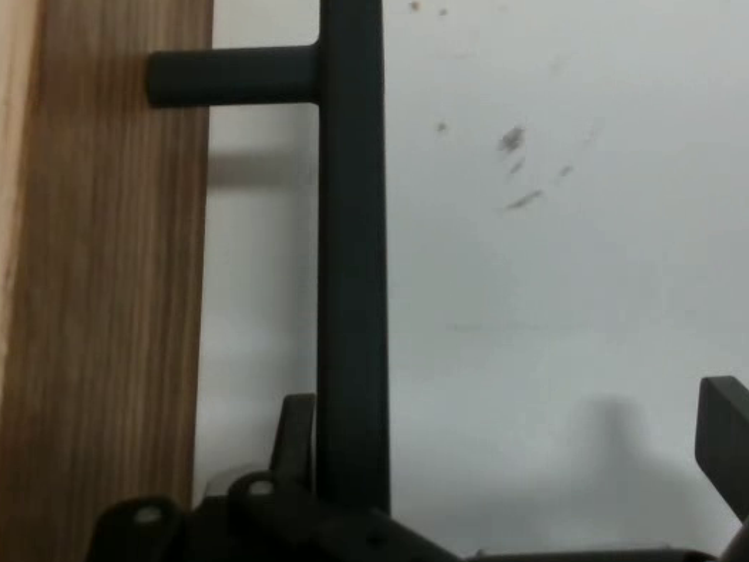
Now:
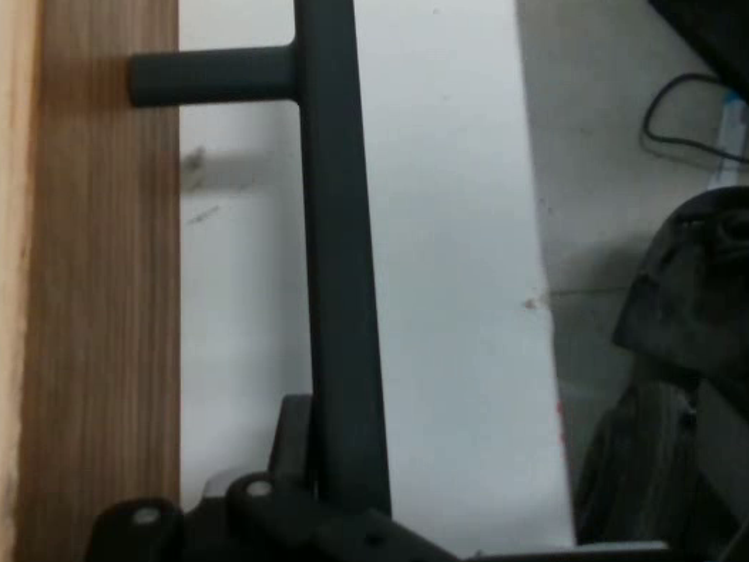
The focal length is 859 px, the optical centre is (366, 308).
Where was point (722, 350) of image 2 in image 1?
out of view
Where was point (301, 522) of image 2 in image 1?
on the gripper
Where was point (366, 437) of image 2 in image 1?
moved
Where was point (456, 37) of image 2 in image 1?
out of view
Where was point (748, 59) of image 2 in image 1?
out of view
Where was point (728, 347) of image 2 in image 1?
out of view
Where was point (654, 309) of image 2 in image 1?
out of view
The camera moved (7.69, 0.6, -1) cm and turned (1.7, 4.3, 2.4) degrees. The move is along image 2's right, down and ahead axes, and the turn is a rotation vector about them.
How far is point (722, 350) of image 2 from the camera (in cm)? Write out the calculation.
Same point in image 1: out of view, so can't triangulate
Estimated depth ≈ 65.6 cm
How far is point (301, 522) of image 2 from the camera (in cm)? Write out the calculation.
Same point in image 1: it moves with the camera, so can't triangulate
Estimated depth ≈ 12.4 cm
